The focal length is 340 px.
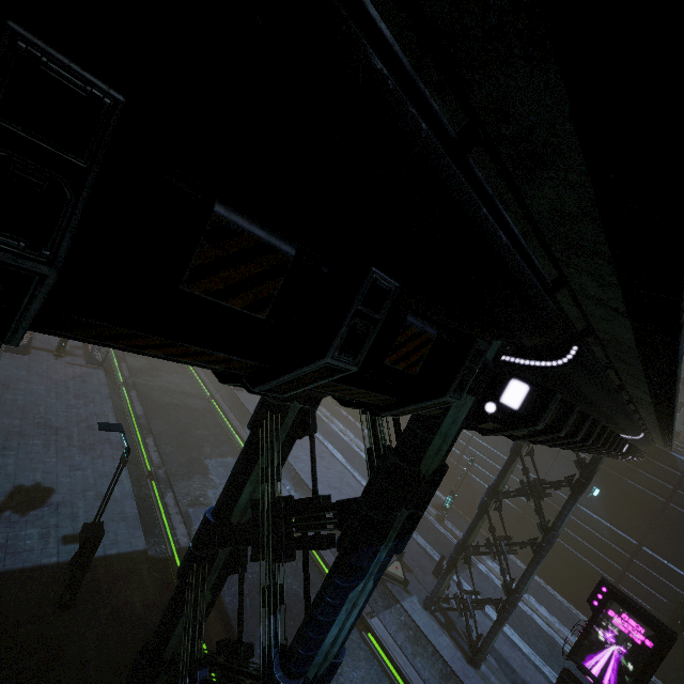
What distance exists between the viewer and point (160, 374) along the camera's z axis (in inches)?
1148

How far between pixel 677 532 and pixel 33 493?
32.8 metres

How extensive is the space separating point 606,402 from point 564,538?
24.0 m

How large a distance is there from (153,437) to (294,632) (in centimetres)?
1216

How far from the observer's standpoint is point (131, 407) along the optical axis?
21.1m

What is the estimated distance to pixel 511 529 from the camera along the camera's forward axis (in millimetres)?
26188

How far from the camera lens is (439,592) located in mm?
16062

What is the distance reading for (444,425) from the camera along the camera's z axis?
3.91 metres

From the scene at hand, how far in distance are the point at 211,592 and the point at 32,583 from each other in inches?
294

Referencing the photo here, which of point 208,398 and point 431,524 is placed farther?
point 208,398

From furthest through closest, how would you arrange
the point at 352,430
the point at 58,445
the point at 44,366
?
the point at 352,430 > the point at 44,366 > the point at 58,445

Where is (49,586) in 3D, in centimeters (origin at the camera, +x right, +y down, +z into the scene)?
(-844, 705, 988)

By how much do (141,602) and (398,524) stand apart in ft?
36.4

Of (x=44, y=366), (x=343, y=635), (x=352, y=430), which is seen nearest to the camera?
(x=343, y=635)

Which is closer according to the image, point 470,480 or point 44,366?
point 44,366

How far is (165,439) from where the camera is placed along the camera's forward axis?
2084cm

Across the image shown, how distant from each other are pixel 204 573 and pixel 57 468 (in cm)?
1208

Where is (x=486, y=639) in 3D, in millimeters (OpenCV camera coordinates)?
(5958, 12246, 14070)

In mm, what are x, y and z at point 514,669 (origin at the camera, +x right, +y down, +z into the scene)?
(7633, 14487, 15125)

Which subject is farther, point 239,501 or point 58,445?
point 58,445

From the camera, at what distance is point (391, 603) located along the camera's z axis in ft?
52.0

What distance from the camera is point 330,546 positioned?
517cm

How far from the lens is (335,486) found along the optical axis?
2281cm
